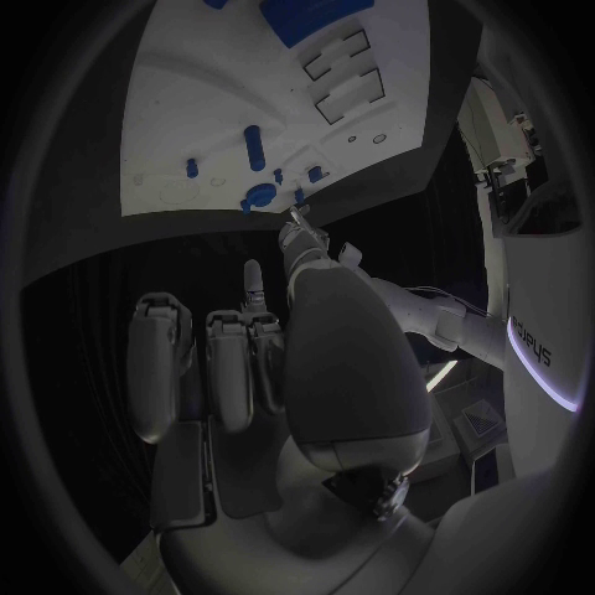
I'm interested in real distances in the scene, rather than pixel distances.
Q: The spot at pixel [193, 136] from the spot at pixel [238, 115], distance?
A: 4.6 cm.
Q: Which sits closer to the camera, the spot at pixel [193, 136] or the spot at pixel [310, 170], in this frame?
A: The spot at pixel [193, 136].
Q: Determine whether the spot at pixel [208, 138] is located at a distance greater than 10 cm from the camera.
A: Yes.
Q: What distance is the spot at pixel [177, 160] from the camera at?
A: 13.2 cm.
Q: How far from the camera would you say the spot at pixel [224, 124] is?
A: 11.8 cm.
